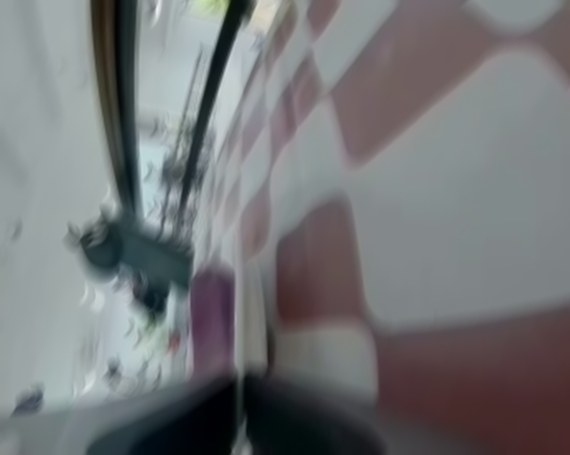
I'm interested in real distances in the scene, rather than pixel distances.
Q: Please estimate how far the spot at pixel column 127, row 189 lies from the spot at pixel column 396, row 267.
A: They're about 89.7cm apart.
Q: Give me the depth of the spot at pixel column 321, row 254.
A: It's roughly 14.0cm from the lens.
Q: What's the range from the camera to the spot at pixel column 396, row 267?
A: Close to 9.2cm.
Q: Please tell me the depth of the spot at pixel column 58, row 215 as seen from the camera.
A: Approximately 329.7cm.
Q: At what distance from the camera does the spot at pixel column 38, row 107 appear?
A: Estimated at 262.7cm.
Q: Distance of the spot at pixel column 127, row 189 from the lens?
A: About 75.6cm.
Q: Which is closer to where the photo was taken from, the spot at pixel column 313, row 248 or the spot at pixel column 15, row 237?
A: That would be the spot at pixel column 313, row 248.
